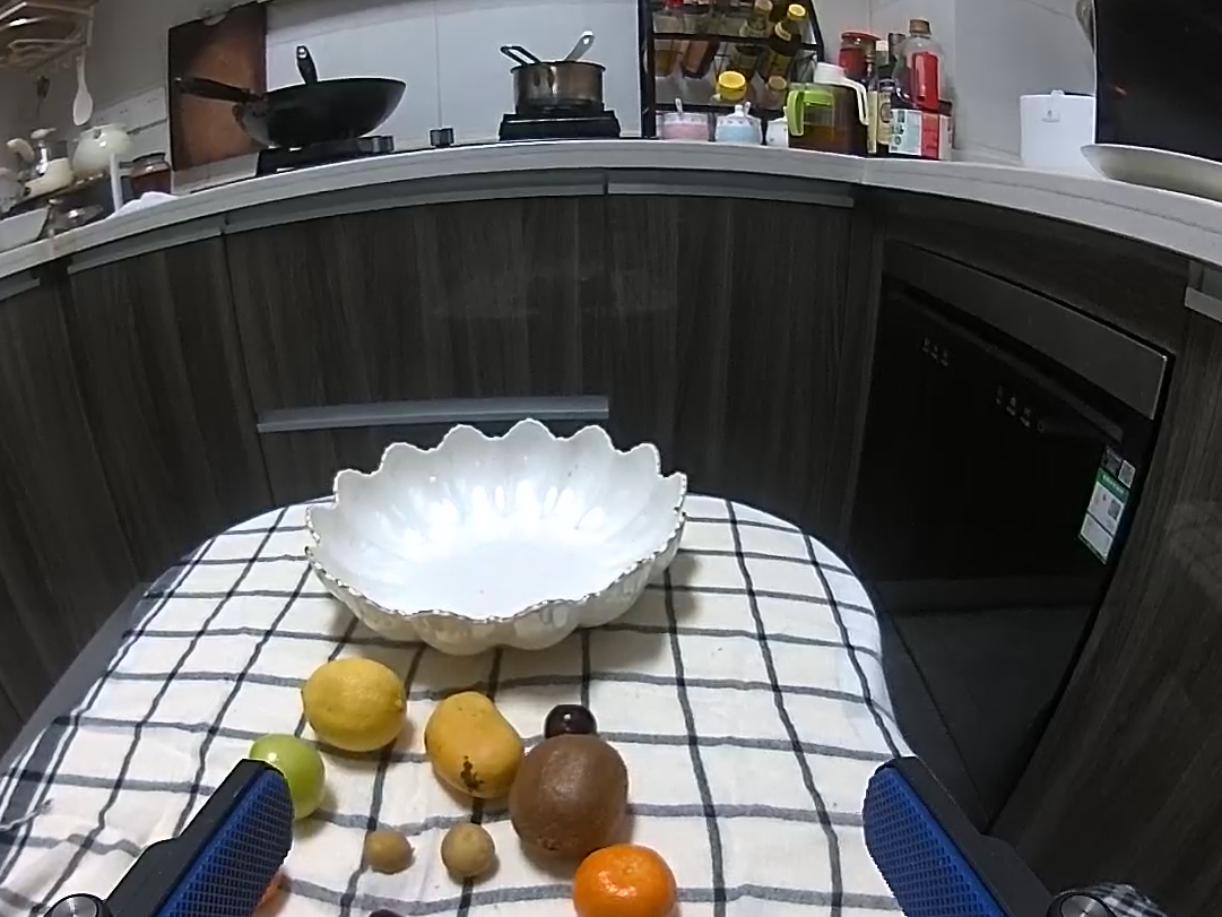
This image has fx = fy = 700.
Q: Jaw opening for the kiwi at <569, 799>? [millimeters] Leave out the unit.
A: 56
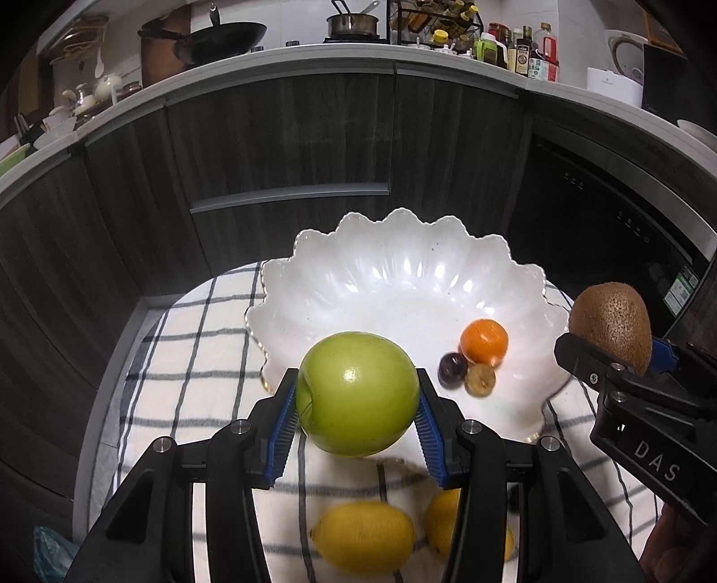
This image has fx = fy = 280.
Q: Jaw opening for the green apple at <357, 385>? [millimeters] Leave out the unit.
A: 43
